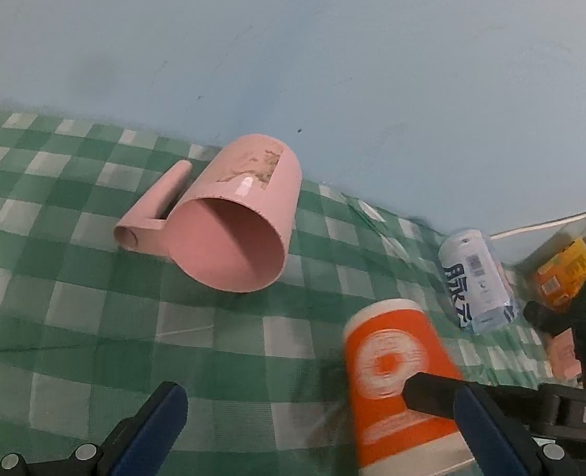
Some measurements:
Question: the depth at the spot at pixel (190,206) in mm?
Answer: 190 mm

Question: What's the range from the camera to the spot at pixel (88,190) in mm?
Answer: 212 mm

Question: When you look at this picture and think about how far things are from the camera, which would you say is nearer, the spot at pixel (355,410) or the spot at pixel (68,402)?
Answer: the spot at pixel (68,402)

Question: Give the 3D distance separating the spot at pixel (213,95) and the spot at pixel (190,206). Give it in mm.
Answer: 143 mm

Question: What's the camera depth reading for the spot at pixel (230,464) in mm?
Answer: 136 mm

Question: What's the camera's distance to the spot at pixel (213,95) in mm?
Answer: 274 mm

